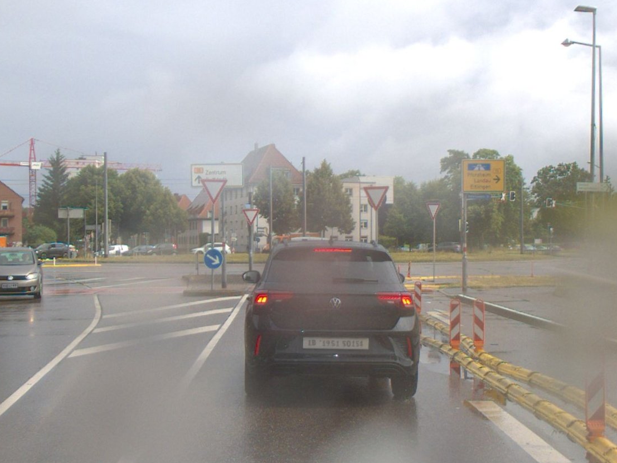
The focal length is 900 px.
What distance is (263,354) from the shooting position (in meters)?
8.58

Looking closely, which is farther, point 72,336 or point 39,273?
point 39,273

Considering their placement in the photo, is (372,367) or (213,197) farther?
(213,197)

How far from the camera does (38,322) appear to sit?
28311 mm

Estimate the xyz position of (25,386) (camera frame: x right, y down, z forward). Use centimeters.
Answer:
(-315, 164, 1001)

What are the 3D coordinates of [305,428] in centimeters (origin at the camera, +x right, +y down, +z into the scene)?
(-3, 176, 840)

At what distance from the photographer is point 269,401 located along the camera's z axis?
338 inches

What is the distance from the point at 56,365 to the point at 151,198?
15389mm

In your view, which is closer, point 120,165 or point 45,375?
point 45,375

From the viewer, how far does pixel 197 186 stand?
31.2 metres

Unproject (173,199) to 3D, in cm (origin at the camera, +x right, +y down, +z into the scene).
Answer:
(-408, -92, 2715)

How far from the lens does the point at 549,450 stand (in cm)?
693

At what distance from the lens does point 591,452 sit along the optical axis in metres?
6.89

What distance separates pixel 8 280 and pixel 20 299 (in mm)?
682

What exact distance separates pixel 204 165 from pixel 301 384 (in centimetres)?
2335

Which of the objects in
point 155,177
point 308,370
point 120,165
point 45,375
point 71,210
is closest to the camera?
point 308,370

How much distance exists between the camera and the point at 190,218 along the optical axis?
3116 cm

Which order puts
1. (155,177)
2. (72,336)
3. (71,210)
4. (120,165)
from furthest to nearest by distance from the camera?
1. (71,210)
2. (120,165)
3. (155,177)
4. (72,336)

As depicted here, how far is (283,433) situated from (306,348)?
1.10 meters

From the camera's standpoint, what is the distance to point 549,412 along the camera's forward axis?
710 centimetres

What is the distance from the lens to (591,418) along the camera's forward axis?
6964 mm

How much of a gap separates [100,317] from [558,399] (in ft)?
43.6

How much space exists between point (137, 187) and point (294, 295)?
75.7 feet
